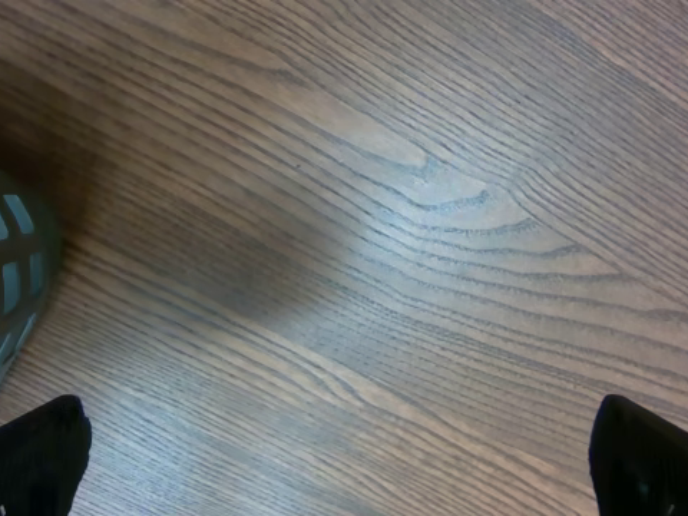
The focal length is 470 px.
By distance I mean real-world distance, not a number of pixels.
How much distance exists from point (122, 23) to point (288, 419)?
22.1 centimetres

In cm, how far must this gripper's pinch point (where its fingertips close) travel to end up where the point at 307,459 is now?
19.2

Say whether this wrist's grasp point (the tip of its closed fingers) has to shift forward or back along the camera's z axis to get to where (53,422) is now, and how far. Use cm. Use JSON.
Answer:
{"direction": "back", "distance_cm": 1.7}

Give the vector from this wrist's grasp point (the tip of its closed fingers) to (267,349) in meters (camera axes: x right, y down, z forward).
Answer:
(-0.035, 0.016, 0.158)

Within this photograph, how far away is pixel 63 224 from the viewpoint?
227 millimetres

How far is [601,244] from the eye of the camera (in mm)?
267

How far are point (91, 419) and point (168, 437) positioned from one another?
0.142 feet

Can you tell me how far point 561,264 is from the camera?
0.873ft

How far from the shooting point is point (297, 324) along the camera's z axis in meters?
0.252

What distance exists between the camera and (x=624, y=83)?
0.830 feet

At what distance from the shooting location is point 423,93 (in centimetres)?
24.0

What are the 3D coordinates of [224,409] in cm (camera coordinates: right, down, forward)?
(-6.7, 8.4, 25.6)

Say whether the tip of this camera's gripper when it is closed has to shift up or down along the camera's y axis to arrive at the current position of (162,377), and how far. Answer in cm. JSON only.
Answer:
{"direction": "down", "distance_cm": 3.1}

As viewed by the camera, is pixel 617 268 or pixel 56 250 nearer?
pixel 56 250

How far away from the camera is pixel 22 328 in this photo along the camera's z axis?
0.182m

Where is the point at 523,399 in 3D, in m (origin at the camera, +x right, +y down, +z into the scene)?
(0.105, 0.083, 0.278)

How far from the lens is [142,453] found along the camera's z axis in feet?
0.833

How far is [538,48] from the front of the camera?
0.244m

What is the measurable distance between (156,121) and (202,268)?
0.254 ft

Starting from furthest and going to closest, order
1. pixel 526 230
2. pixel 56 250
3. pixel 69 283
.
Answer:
pixel 526 230, pixel 69 283, pixel 56 250

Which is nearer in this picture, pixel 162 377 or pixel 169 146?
pixel 169 146

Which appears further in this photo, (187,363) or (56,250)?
(187,363)

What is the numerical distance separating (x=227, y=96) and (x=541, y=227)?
0.180 meters

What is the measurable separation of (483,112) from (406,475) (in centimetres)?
21.0

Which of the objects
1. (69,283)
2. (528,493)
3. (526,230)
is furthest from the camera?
(528,493)

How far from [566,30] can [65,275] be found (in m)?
0.287

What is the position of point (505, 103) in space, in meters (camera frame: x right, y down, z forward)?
(0.083, -0.080, 0.246)
